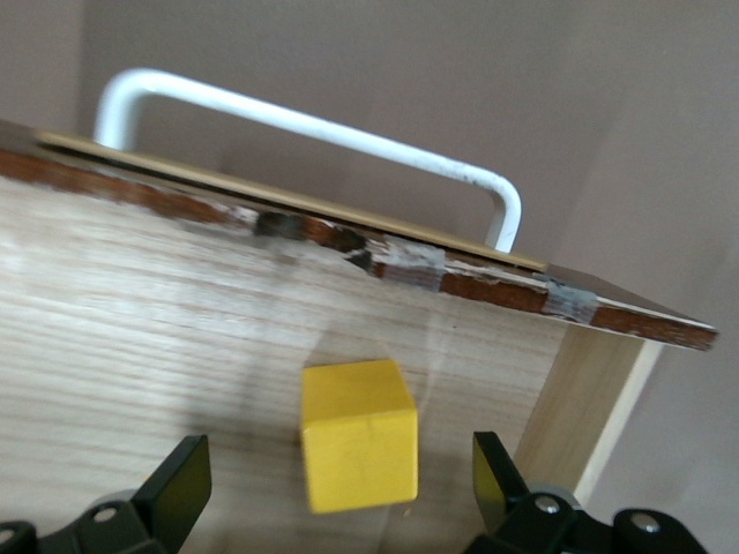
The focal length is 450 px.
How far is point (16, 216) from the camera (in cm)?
18.8
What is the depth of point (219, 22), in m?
0.269
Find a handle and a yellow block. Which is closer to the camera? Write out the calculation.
Handle: pixel (119, 109), depth ≈ 15.6 cm
Yellow block: pixel (360, 418), depth ≈ 18.5 cm
Comparison: 15.6 < 18.5
Closer to the camera: handle
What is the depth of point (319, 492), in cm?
19.2
